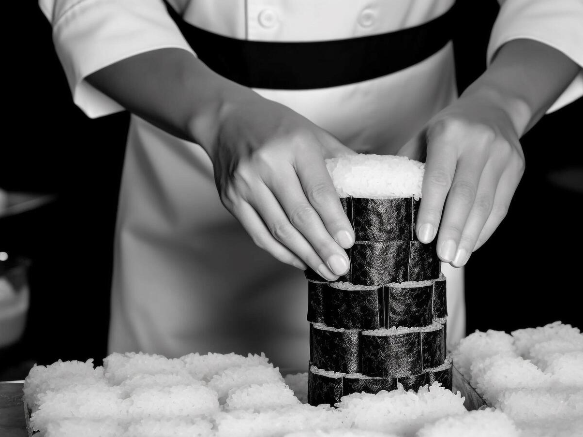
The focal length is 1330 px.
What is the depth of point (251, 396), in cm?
75.5
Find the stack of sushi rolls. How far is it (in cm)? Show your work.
Location: (379, 291)
Edge pixels: (373, 391), (386, 157)
Apparent size = sqrt((386 - 373)**2 + (391 - 157)**2) = 234 px
Physical size ~ 13.5 cm
Depth = focal length * physical size / apparent size = 1330 * 13.5 / 234 = 76.7 cm
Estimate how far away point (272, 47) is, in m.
1.044
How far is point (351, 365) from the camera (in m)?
0.772
